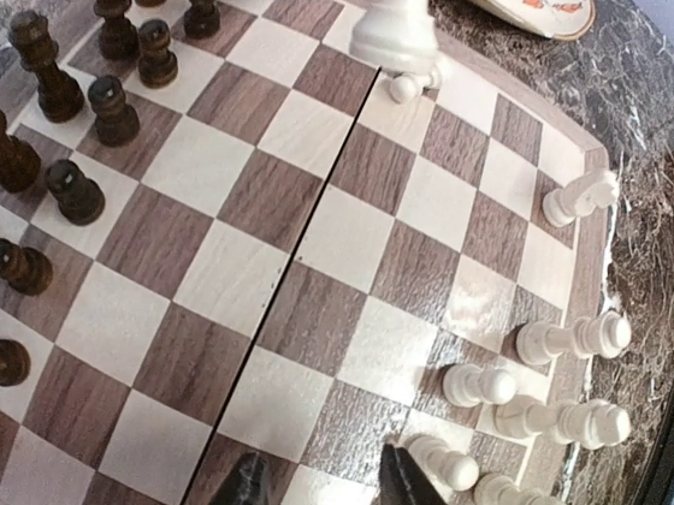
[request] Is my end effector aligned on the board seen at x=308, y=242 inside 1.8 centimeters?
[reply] no
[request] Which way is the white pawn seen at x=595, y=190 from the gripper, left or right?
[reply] Right!
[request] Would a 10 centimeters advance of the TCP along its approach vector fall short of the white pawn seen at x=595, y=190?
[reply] no
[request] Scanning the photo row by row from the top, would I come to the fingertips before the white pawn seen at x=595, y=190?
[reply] No.
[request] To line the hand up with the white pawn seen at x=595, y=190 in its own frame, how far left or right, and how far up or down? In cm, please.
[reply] The gripper should go 11.1 centimeters to the right and 5.1 centimeters up.
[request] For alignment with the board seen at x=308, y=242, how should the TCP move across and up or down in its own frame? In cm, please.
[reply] In gripper coordinates, pointing the fingers straight at the board seen at x=308, y=242 calls for a shift of 0.5 centimeters to the left and 3.2 centimeters up.
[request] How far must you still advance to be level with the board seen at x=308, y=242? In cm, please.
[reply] I'd say 6.6 centimeters.
